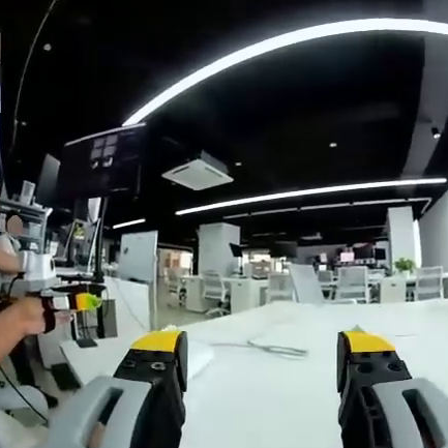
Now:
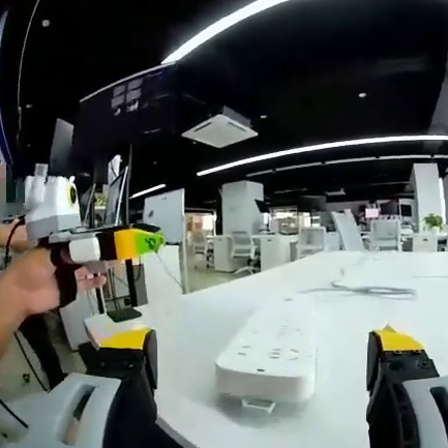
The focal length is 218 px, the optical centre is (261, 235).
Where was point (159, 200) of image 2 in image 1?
[134, 239]
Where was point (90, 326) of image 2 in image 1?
[65, 349]
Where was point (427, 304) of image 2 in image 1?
[312, 366]
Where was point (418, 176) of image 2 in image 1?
[392, 220]
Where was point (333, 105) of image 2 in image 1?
[307, 153]
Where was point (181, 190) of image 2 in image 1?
[154, 233]
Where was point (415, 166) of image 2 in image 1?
[389, 210]
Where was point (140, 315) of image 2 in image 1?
[96, 346]
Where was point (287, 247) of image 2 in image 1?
[256, 292]
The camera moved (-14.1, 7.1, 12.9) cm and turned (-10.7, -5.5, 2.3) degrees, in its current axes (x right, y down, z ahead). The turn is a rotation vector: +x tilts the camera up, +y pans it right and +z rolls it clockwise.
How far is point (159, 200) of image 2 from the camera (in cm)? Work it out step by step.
Same point in image 1: (134, 239)
Lens distortion: too large to triangulate
Depth by eye ≈ 258.9 cm
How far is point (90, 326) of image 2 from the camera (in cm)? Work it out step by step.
Same point in image 1: (65, 349)
Lens distortion: too large to triangulate
Depth by eye ≈ 22.9 cm
